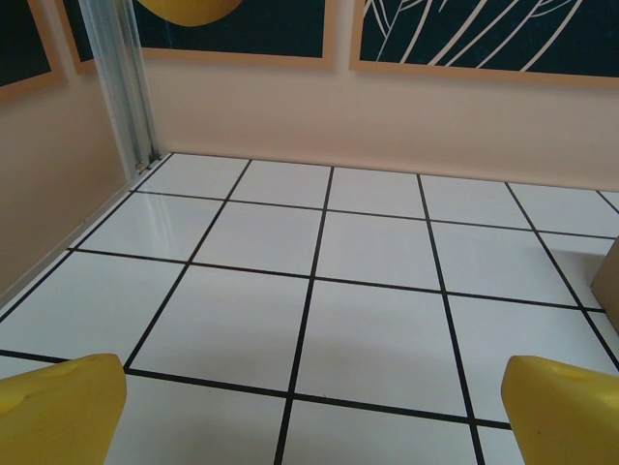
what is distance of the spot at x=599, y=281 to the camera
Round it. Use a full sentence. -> The depth at the spot at x=599, y=281 is 0.29 m.
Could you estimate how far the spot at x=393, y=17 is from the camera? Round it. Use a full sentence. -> The estimated depth of the spot at x=393, y=17 from the camera is 0.40 m.
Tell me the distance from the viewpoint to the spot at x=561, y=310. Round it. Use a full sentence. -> The spot at x=561, y=310 sits 0.27 m from the camera.
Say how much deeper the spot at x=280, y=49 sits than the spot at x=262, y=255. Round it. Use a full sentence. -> The spot at x=280, y=49 is farther from the camera than the spot at x=262, y=255 by 0.11 m.
